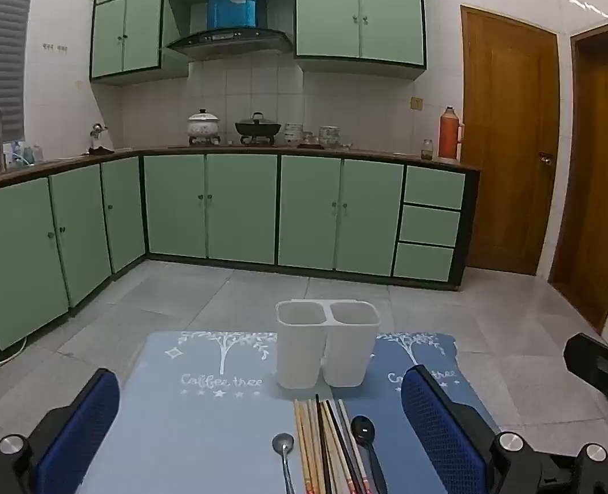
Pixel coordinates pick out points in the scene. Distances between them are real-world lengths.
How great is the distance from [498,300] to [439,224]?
0.674 meters

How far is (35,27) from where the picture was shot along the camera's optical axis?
4.666 ft

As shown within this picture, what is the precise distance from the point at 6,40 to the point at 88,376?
198.3cm

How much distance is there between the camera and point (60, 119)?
1.879 meters

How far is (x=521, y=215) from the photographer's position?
243.8 cm

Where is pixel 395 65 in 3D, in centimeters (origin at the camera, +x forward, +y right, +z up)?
(187.4, 58.0, 109.2)

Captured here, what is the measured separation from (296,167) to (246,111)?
2.642 ft

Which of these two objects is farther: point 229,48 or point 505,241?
point 505,241

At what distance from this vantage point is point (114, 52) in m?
1.998

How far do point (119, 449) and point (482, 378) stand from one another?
4.728 ft

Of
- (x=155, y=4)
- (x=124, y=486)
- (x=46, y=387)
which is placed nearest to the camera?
(x=124, y=486)

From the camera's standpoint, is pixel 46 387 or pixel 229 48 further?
pixel 229 48

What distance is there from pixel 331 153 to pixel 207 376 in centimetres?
167.0

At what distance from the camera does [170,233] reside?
2.276 metres

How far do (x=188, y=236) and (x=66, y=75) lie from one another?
1.515 m

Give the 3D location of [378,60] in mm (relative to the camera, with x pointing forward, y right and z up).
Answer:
(1853, 471, 1107)

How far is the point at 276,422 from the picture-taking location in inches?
17.62

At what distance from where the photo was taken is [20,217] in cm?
114.8

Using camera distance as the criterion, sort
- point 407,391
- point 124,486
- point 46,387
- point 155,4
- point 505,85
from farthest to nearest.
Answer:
point 505,85
point 155,4
point 46,387
point 124,486
point 407,391

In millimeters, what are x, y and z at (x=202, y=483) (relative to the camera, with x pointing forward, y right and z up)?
(334, -113, -279)

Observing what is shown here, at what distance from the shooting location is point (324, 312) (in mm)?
512

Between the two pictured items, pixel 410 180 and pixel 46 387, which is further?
pixel 410 180

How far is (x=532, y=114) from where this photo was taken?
2.179m
